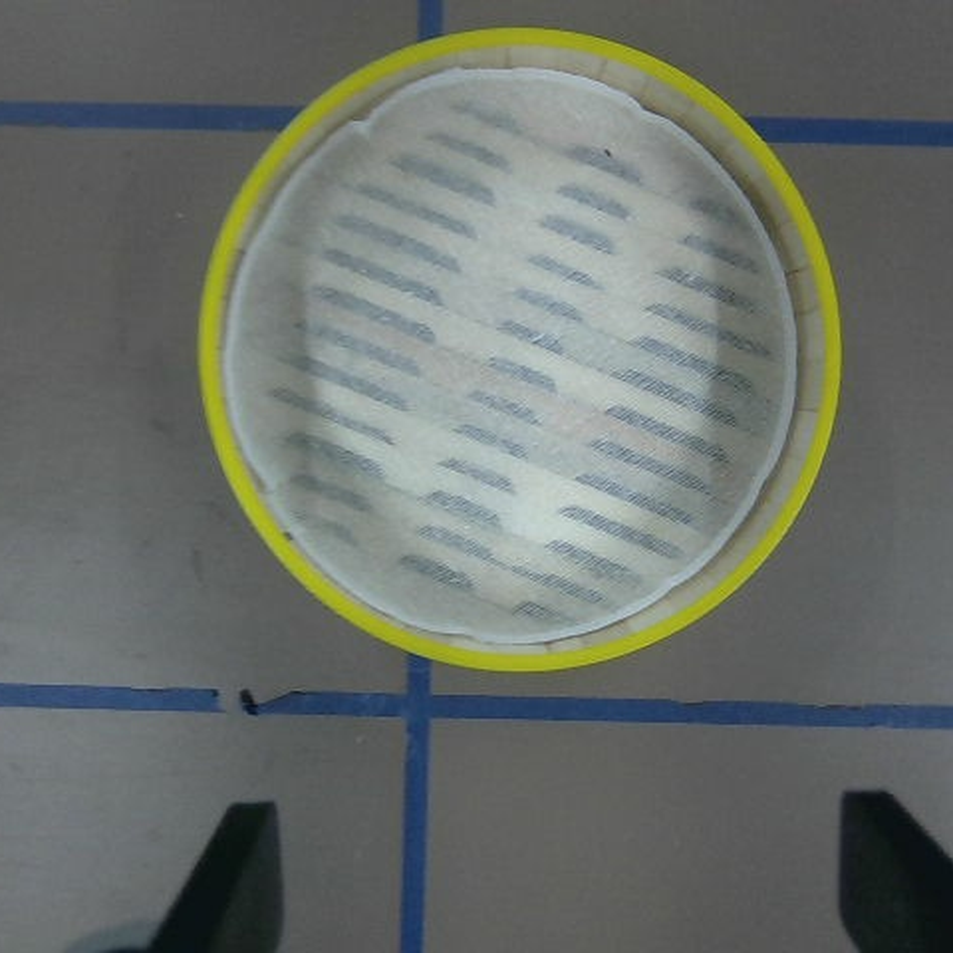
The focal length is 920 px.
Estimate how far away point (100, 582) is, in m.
0.381
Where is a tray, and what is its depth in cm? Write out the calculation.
Pixel: (521, 346)
Edges: (377, 63), (663, 636)
Size in pixels = √((663 − 377)² + (636 − 63)²) = 640 px
Actual size ≈ 22.7 cm
Distance = focal length × actual size / size in pixels = 920 × 22.7 / 640 = 32.6 cm
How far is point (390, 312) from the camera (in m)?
0.347
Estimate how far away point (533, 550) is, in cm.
35.6
